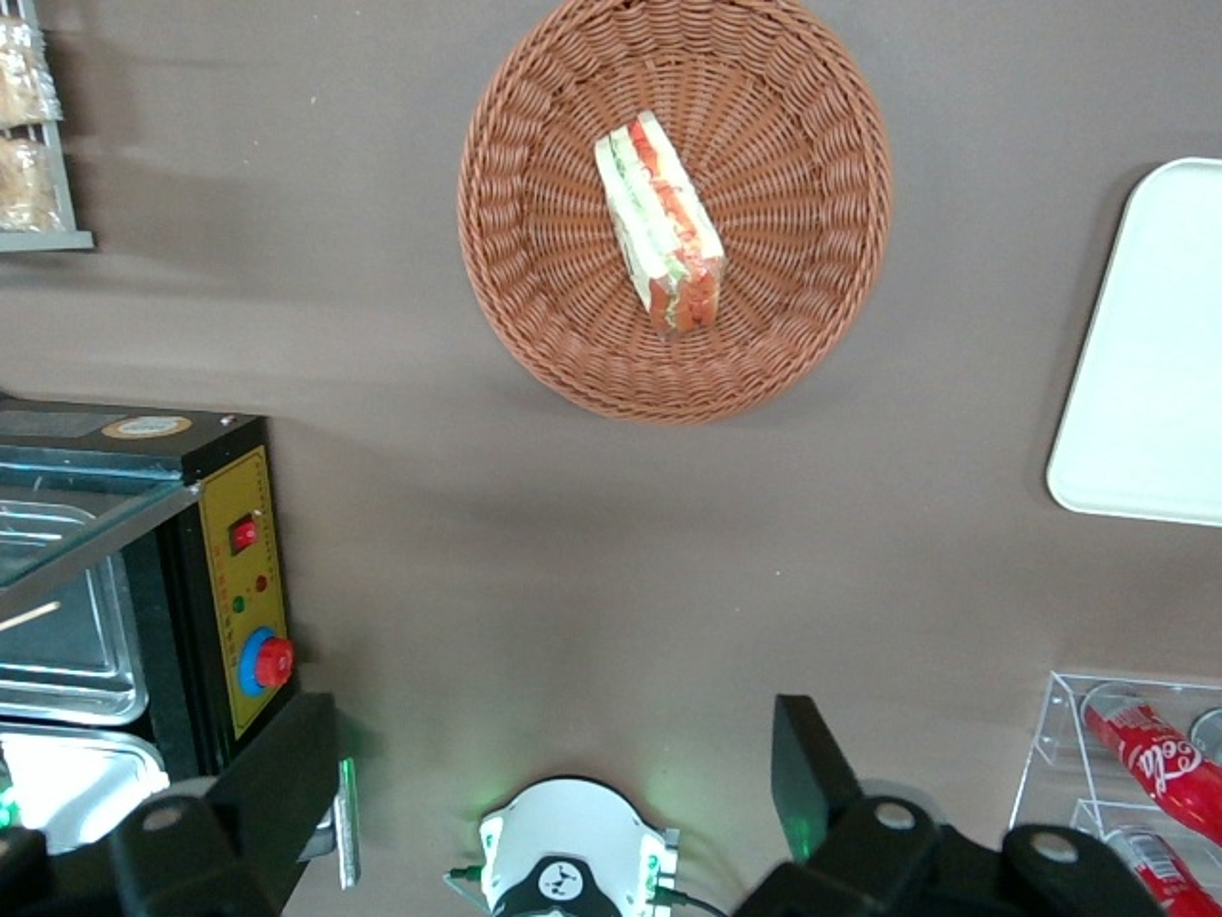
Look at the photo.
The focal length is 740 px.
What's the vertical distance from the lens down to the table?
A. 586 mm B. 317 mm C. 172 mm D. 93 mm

A. 586 mm

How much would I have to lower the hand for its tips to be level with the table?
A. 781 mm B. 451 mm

B. 451 mm

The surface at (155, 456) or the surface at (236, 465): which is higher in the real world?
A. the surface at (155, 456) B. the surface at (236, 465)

A. the surface at (155, 456)

